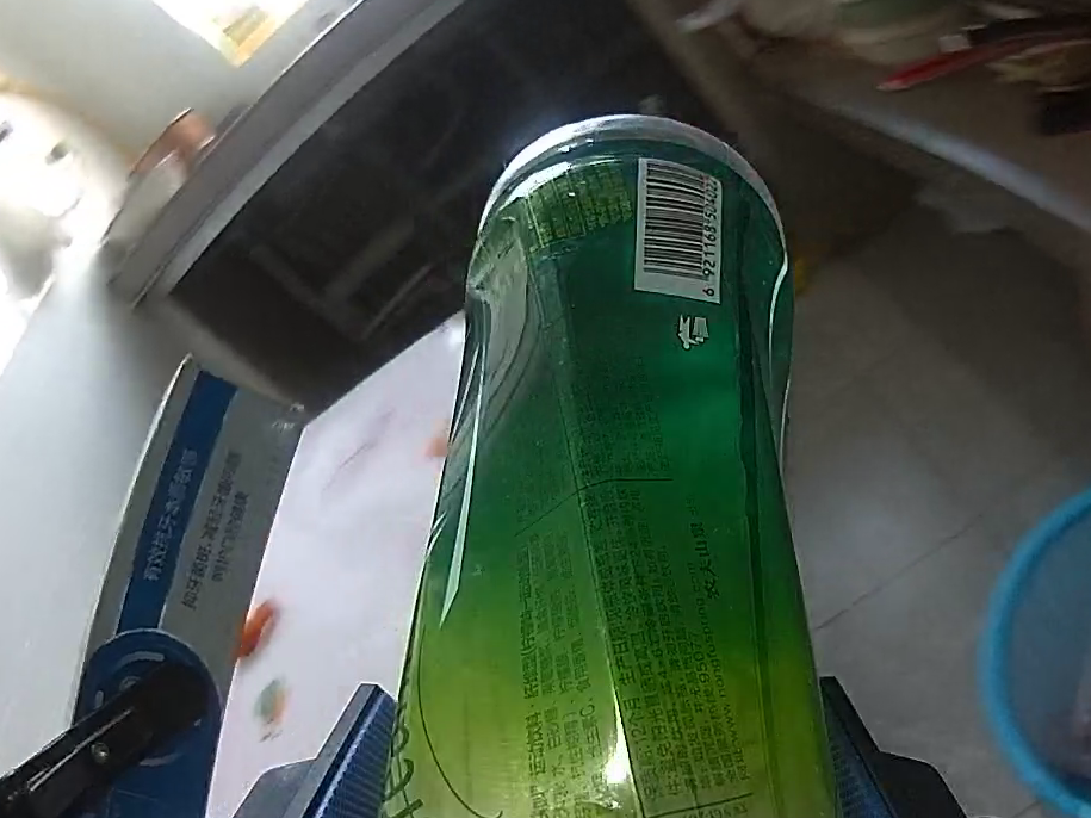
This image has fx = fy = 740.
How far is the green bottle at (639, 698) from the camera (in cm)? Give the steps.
Real size ≈ 5.7 cm
Edge pixels: (400, 696), (823, 701)
Size in pixels = √((823 - 400)² + (701 - 696)²) = 423 px
Depth = focal length · real size / size in pixels = 740 · 5.7 / 423 = 10.0 cm
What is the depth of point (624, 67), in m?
1.250
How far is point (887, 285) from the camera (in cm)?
99.9
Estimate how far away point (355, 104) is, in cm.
105.2
